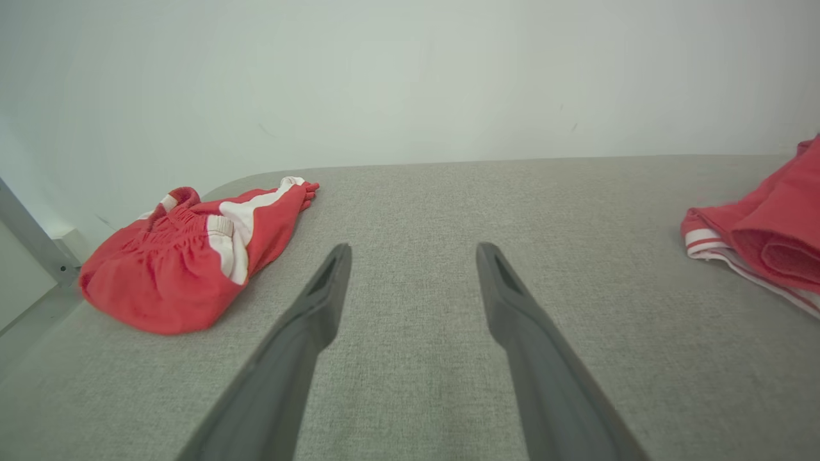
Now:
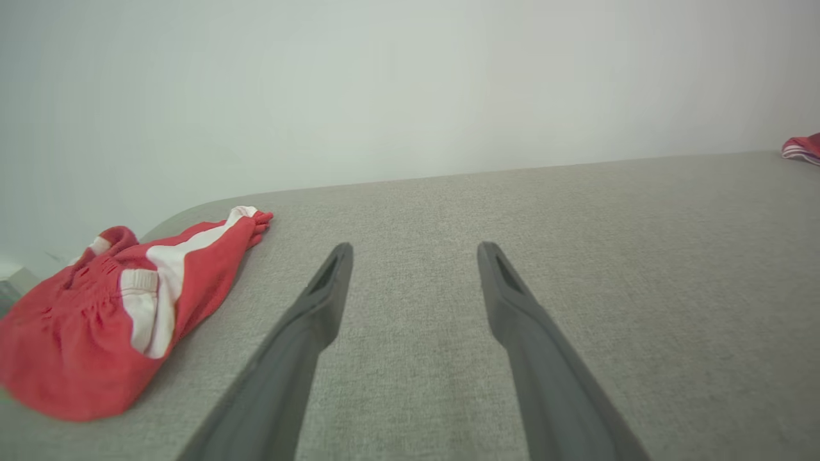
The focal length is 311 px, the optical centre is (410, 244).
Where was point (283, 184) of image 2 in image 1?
[319, 163]
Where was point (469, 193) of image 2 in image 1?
[495, 175]
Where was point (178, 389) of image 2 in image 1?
[251, 313]
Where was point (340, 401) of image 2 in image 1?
[385, 328]
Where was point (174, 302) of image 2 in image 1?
[246, 246]
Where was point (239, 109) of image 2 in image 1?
[285, 90]
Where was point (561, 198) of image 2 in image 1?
[581, 184]
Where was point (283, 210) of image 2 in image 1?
[326, 182]
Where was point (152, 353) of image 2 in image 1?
[235, 280]
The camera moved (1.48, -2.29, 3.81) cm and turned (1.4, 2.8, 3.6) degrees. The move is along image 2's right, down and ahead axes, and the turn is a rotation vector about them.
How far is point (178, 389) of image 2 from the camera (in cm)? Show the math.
Same point in image 1: (251, 313)
Lens distortion: too large to triangulate
Estimated depth ≈ 17.8 cm
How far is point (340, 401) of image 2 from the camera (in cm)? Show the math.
Same point in image 1: (385, 328)
Lens distortion: small
Corrected for the turn = (385, 328) rotated by (-1.4, -2.8, -3.6) degrees = (375, 339)
Shift in y = 339 − 401 = -62 px
Pixels from centre = 339 − 244 = 95 px
Depth = (focal length × move down − pixels from centre × move ahead) ÷ shift = (311 × (-2.29) − 95 × 3.81) ÷ (-62) = (-712.19 − 361.95) ÷ (-62) = -1074.14 ÷ (-62) = 17.3 cm
